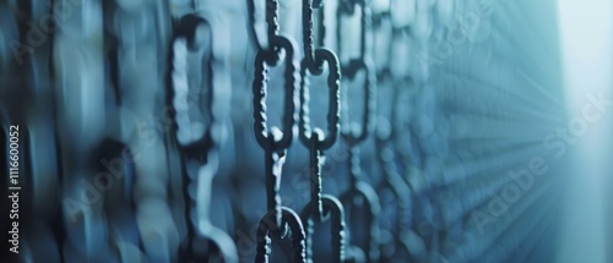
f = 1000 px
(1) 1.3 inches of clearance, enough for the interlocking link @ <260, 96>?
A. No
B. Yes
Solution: B
